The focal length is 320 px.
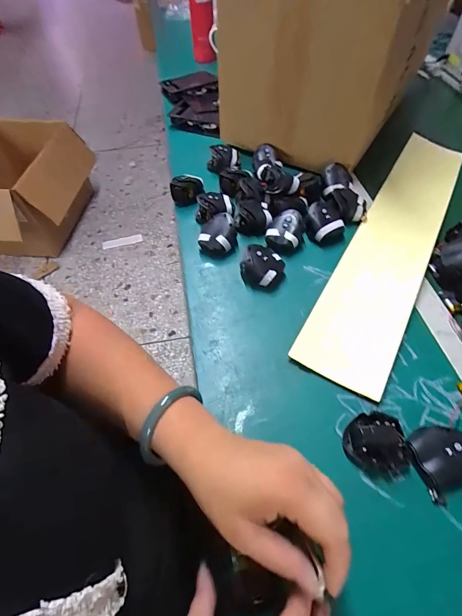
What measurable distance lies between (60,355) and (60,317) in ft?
0.11

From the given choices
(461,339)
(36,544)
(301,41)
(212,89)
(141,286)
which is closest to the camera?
(36,544)

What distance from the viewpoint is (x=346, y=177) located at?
522mm

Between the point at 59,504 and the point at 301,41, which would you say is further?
the point at 301,41

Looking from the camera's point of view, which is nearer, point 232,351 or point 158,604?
point 158,604

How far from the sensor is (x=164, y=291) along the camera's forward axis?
4.553 ft

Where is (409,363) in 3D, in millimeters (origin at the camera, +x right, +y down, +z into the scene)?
(210, 65, 373)

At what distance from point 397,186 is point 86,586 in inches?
25.15

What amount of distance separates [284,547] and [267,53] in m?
0.67

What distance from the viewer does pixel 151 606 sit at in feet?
0.78

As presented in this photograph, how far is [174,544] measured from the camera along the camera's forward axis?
0.851 feet

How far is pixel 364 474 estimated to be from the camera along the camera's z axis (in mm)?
310

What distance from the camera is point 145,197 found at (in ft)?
5.67

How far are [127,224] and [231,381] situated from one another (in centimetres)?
149.3

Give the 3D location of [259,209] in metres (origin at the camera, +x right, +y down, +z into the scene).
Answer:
(0.046, -0.157, 0.506)

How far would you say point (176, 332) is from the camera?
126.6cm

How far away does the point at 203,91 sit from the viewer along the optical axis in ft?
2.46

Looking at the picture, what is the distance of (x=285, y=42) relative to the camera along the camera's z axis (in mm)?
522

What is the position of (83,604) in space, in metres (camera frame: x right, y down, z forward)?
(-0.080, 0.161, 0.171)

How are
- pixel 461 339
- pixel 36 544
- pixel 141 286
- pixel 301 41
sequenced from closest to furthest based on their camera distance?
pixel 36 544 → pixel 461 339 → pixel 301 41 → pixel 141 286

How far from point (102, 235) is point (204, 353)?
1.43 meters

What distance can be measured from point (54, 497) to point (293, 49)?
710 millimetres

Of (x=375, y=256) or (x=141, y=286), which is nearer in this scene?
(x=375, y=256)
